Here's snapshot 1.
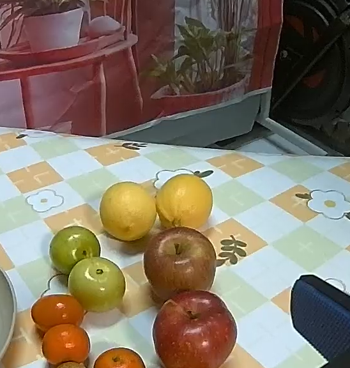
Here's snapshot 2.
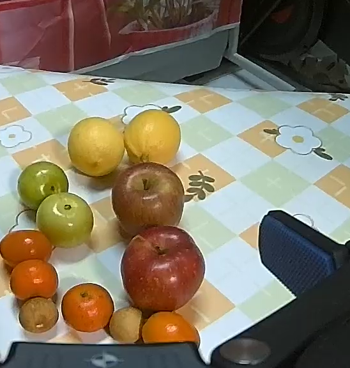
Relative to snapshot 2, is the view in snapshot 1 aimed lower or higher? higher
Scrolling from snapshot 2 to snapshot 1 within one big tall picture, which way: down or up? up
